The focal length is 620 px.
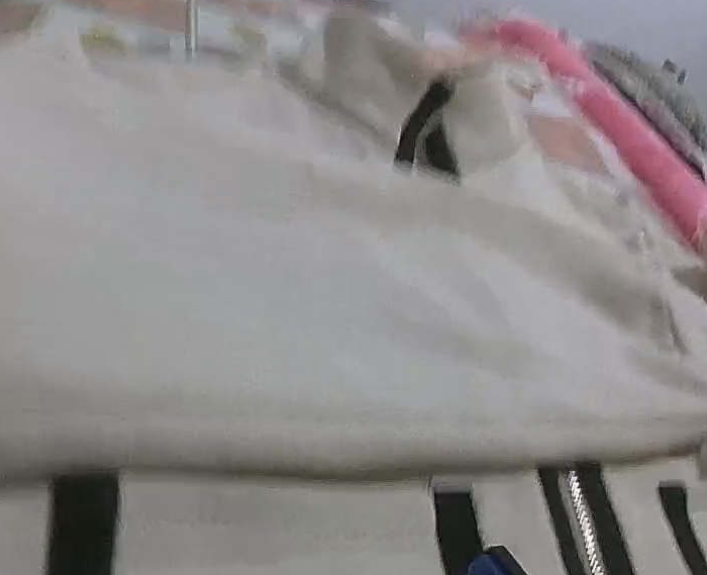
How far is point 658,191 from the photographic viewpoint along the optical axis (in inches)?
22.70

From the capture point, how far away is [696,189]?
58.6 cm

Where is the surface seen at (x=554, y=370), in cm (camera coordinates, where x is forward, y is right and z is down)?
(24.1, 8.3, 3.1)

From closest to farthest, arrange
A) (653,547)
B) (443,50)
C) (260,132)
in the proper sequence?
(653,547), (260,132), (443,50)

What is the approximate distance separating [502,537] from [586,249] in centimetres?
20.2

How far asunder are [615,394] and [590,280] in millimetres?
81

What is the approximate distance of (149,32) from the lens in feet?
1.213

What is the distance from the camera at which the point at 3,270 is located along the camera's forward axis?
0.147 metres

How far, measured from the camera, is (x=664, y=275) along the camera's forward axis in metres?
0.379

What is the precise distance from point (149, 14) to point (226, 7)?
0.098 metres

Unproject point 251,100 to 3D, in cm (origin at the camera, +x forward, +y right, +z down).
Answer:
(31.1, -4.9, -9.8)

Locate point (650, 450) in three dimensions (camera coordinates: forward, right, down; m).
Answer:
(0.243, 0.133, 0.064)

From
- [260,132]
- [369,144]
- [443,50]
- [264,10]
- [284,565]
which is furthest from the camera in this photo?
[443,50]

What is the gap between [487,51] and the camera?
0.682 metres

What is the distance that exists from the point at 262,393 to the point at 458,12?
2.178 meters

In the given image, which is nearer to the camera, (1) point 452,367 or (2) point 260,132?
(1) point 452,367

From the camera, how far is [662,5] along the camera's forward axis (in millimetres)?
2183

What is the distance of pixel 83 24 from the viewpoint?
34.0 centimetres

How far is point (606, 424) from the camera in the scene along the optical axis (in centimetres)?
22.8

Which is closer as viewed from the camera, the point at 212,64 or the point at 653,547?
the point at 653,547

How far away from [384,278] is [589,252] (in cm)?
15.7

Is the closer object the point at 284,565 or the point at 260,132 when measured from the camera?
the point at 284,565
